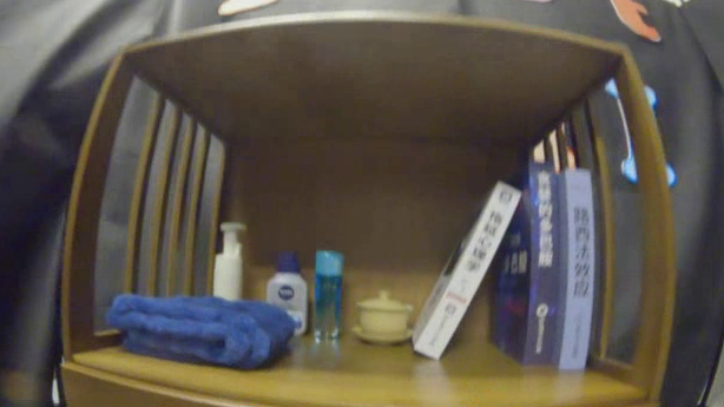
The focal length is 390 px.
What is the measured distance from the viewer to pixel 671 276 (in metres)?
0.241

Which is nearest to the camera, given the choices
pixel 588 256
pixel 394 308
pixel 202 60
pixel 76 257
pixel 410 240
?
pixel 76 257

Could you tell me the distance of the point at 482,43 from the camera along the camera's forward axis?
0.362 m

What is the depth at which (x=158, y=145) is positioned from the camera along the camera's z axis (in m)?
0.478

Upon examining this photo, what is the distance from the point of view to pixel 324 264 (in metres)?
0.524

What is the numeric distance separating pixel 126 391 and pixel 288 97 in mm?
449

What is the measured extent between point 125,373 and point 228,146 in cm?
49.9

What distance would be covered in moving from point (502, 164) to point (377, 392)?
506 millimetres

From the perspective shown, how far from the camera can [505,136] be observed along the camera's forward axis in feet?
1.937

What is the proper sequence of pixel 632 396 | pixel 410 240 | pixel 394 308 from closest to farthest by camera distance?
pixel 632 396 < pixel 394 308 < pixel 410 240

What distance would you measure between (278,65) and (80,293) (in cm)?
36.1

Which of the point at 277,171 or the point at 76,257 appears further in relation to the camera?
the point at 277,171

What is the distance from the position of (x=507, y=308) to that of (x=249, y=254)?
426 mm

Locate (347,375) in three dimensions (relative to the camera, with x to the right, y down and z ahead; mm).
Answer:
(-14, 183, 327)

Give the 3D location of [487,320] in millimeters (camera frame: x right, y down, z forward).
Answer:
(200, 205, 560)

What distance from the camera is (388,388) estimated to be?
290 mm

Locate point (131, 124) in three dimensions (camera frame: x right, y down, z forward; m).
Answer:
(-0.527, -0.238, 0.772)

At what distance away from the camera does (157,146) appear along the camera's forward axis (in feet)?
1.563

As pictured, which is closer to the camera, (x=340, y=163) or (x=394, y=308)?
(x=394, y=308)

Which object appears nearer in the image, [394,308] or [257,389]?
[257,389]

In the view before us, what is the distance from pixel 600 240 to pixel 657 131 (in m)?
0.152

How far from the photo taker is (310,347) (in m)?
0.448

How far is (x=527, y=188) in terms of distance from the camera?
0.433 meters
